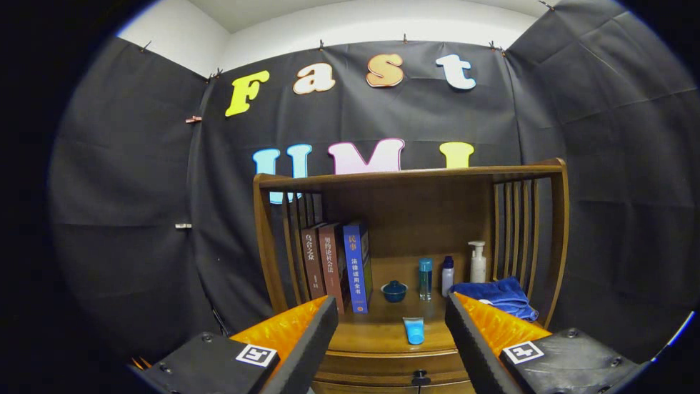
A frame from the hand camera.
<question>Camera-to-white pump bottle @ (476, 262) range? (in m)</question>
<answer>0.547 metres.</answer>
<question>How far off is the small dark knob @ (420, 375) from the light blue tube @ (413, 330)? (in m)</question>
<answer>They're about 0.120 metres apart.</answer>
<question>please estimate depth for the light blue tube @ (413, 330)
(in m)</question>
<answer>It's about 0.396 metres away.</answer>
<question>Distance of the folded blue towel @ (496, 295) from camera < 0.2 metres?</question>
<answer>no</answer>
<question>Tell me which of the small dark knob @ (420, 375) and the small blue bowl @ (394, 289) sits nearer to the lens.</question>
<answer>The small dark knob is closest.</answer>
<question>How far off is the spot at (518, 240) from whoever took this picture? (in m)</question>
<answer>It's 0.468 metres away.</answer>
